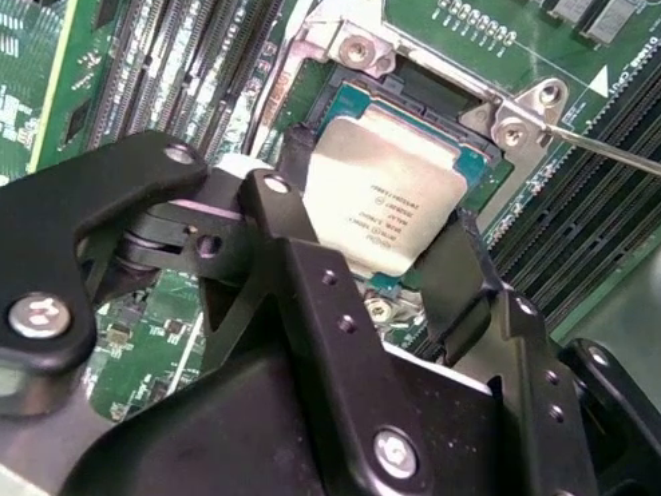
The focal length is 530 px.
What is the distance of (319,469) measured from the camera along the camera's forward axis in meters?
0.065

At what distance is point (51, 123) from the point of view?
111 millimetres

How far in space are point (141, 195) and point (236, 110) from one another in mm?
55

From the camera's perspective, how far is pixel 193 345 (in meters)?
0.192

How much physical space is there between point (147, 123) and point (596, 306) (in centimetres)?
15.3

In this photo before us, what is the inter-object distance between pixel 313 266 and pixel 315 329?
14mm

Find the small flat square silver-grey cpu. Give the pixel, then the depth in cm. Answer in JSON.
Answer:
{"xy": [384, 209], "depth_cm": 14.8}

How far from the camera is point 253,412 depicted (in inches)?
2.66

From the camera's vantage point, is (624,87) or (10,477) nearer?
(10,477)

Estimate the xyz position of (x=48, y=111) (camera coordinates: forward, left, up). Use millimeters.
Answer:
(107, 58, 28)

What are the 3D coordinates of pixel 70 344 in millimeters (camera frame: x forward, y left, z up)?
(61, 30, -11)

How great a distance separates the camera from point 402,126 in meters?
0.136

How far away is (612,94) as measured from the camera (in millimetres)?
136

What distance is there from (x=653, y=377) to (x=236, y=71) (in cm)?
14.5

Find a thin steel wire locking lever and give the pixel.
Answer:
[660,169]

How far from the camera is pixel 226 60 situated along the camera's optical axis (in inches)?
5.14

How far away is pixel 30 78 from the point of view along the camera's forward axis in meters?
0.135

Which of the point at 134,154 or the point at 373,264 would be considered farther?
the point at 373,264

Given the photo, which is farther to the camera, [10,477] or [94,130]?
[94,130]
